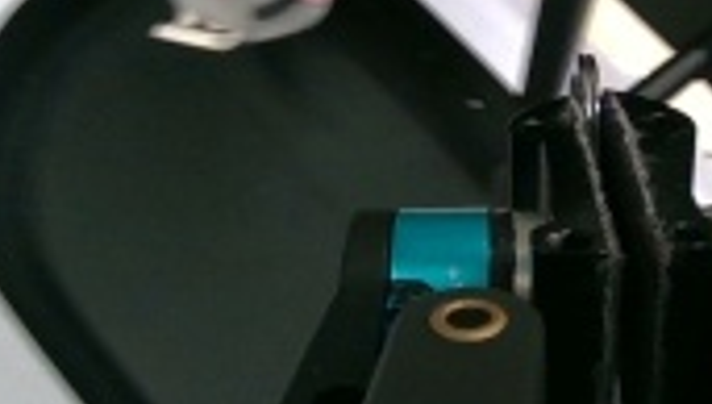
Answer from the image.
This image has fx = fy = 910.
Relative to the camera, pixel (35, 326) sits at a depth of 0.286 meters.
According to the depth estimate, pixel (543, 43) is 0.194 meters from the camera.
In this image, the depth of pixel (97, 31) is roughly 0.330 meters.
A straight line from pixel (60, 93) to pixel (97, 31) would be 0.026 meters long.
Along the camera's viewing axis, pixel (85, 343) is 0.295 meters out.
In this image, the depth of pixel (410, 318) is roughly 0.071 meters.
